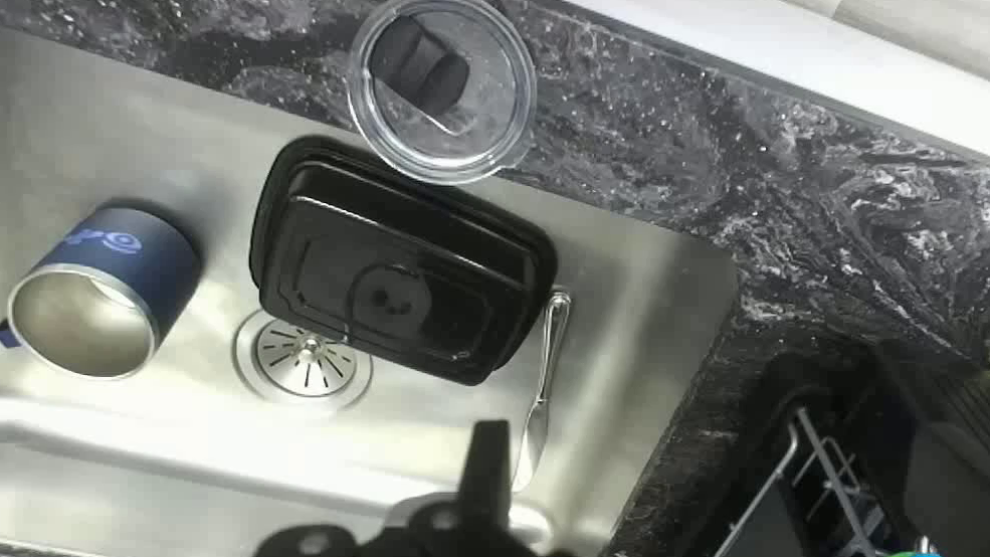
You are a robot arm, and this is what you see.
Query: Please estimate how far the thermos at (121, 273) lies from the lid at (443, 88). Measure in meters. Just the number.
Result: 0.289
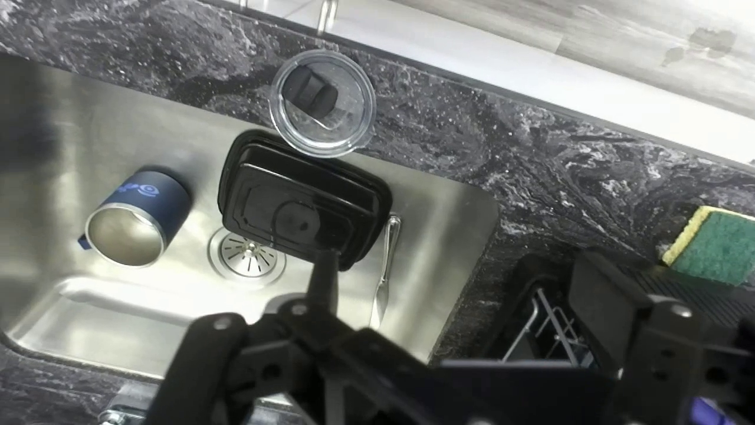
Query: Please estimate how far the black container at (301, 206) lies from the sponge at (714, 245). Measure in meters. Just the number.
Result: 0.464
